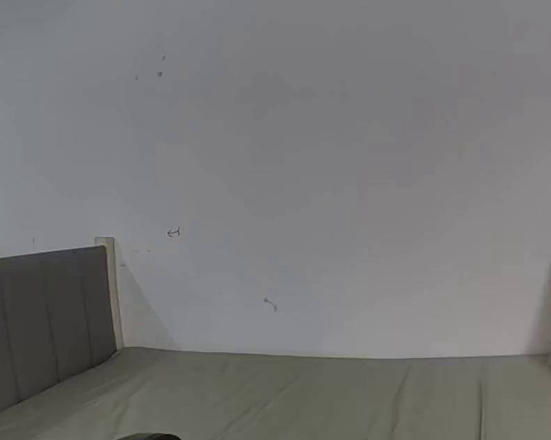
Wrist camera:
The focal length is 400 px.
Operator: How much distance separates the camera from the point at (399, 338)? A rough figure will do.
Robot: 1101 mm
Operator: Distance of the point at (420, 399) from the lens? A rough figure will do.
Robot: 785 mm
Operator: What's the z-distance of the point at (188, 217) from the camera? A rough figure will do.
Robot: 1293 mm
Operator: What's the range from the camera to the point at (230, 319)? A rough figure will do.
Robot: 1253 mm
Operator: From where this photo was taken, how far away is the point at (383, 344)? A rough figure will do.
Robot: 1115 mm
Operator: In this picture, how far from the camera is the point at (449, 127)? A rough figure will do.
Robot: 1066 mm
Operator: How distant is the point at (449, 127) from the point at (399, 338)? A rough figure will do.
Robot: 652 mm
